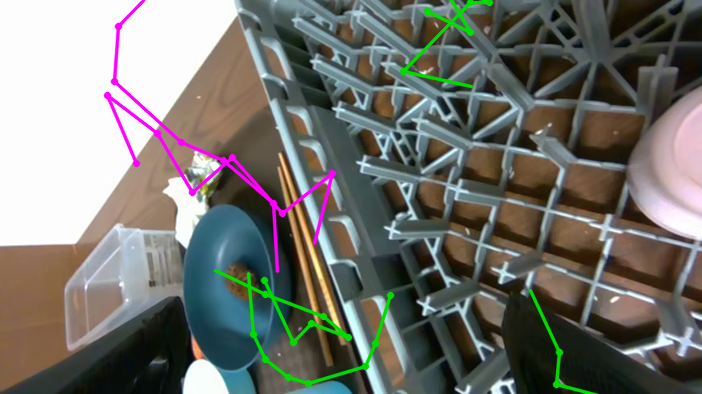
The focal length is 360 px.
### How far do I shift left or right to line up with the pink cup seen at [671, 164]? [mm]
129 mm to the right.

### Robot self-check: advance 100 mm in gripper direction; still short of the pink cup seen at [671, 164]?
No.

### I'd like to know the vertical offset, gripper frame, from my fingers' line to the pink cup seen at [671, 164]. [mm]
24 mm up.

